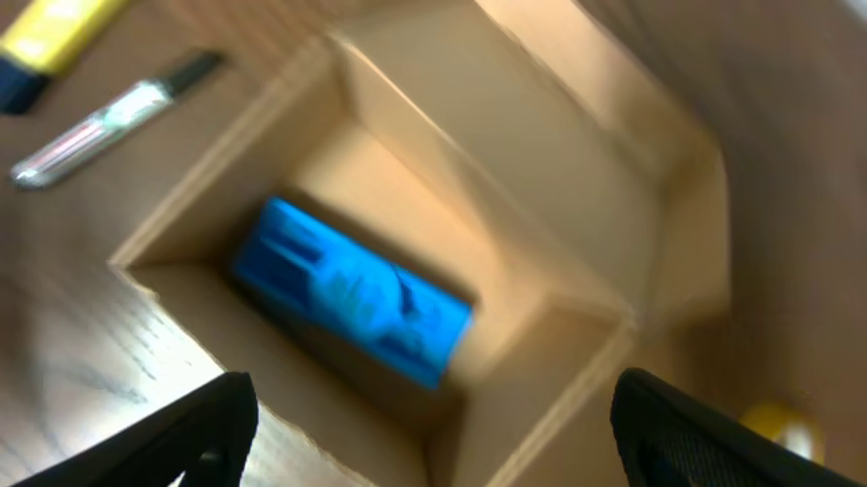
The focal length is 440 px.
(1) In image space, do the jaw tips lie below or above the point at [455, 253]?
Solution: Below.
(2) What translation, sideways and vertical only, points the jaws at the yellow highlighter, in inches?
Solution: Left 8.8 inches; up 3.2 inches.
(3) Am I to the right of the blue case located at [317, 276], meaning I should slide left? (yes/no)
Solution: Yes.
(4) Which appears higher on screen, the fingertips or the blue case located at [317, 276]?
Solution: The blue case located at [317, 276].
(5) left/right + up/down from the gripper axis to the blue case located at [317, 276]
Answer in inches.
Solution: Left 2.7 inches; down 2.4 inches.
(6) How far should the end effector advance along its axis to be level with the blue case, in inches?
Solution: About 6.4 inches.
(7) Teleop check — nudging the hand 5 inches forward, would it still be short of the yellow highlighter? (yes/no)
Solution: Yes.
